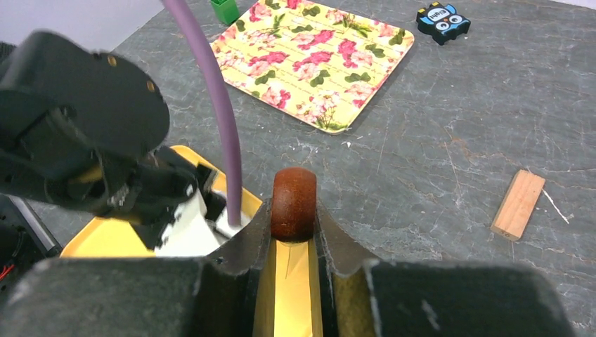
> At a constant speed, which of the wooden block near [514, 213] or the green block near [228, 13] would the camera reach sooner if heading straight for it? Answer in JSON.
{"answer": "the wooden block"}
> With y measured downward from the top of the image, whose center has the higher y number, the green block near [228, 13] or the brown knob? Answer in JSON.
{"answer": "the brown knob"}
> Does moving the wooden block near [514, 213] rightward, as the camera sees it, eat into the gap between it and the green block near [228, 13]? Answer in JSON.
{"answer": "no"}
> After a horizontal mirror of the image, is the brown knob found to the left or right of the wooden block near [514, 213]? Answer in JSON.
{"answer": "right"}
> Suppose the photo is turned upside down. Does the green block near [228, 13] end up nearer the bottom than the wooden block near [514, 213]? Answer in JSON.
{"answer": "yes"}
> If the camera moved only as far as the brown knob is away, would it still fall short of the wooden block near [514, 213]? Answer in JSON.
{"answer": "yes"}
